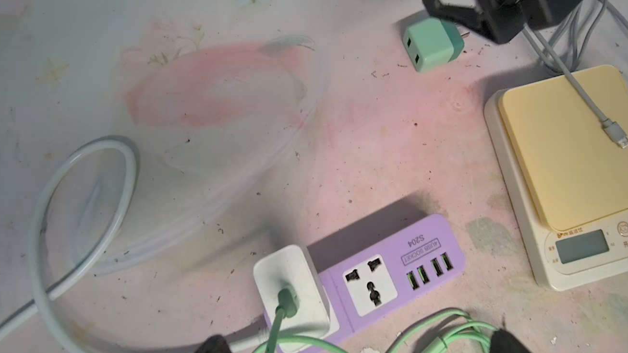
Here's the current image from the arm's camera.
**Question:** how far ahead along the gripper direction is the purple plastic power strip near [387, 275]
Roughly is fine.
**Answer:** About 5 inches

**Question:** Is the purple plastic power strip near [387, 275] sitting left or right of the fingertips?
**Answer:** Right

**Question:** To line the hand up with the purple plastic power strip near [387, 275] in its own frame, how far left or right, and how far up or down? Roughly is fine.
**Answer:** 1 inch to the right, 4 inches down

